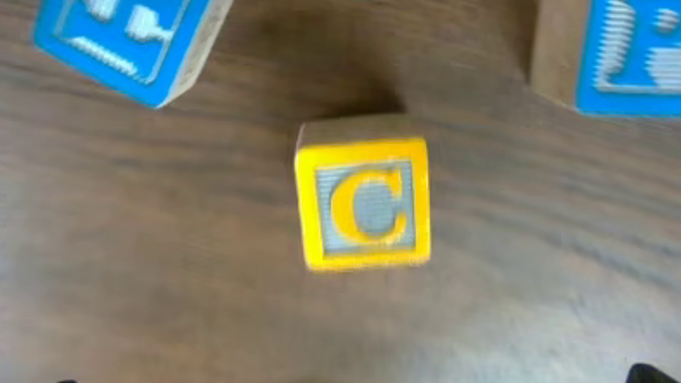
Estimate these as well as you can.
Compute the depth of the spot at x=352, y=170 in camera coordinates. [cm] 12.7
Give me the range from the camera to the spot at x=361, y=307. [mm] 173
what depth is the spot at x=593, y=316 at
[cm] 17.4
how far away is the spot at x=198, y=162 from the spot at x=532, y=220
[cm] 9.8
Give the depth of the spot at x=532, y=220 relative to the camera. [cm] 16.4
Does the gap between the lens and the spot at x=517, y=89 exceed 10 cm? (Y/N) Y
